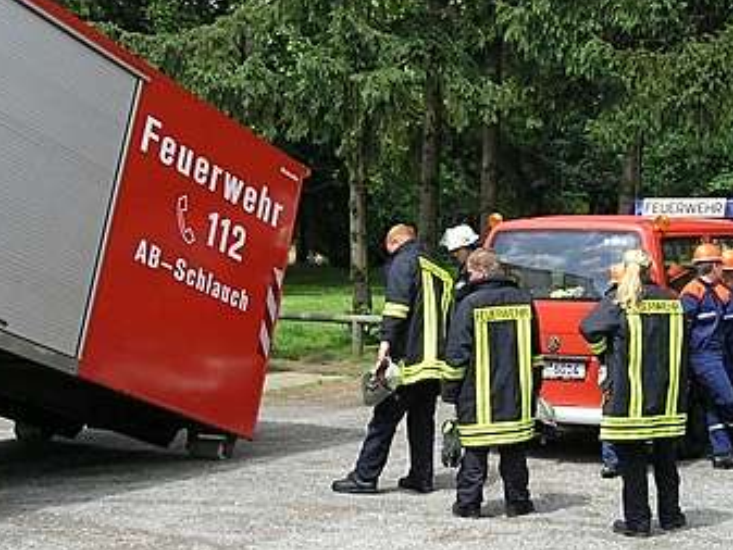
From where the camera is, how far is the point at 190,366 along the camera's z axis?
391 inches

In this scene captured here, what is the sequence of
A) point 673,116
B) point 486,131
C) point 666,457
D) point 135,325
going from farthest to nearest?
point 486,131 → point 673,116 → point 135,325 → point 666,457

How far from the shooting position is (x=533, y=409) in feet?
27.3

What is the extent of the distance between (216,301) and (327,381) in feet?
22.3

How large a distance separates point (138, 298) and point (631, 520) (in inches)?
144

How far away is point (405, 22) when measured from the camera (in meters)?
18.4

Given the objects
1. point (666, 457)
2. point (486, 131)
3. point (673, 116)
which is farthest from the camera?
point (486, 131)

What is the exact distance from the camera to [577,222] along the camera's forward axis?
11.0 meters

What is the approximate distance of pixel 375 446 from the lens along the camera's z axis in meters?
9.11

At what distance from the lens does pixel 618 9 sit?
54.7 ft

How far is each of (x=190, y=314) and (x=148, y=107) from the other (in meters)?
1.49

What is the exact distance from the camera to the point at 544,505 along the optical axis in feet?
28.6

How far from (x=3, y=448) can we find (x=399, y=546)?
5290 mm

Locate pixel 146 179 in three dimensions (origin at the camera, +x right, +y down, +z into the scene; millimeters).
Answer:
(-1452, -631, 9361)

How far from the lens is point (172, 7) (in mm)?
31718

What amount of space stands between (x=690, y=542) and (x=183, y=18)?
82.1 feet

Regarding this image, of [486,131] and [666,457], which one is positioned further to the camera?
[486,131]

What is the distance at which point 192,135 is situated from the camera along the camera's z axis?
9799mm

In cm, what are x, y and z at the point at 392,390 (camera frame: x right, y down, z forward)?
(17, 75, 904)

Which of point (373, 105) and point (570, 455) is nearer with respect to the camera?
point (570, 455)

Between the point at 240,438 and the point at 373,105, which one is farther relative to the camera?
the point at 373,105

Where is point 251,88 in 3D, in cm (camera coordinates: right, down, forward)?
(-150, -244, 1848)

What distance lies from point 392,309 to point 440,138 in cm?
1048
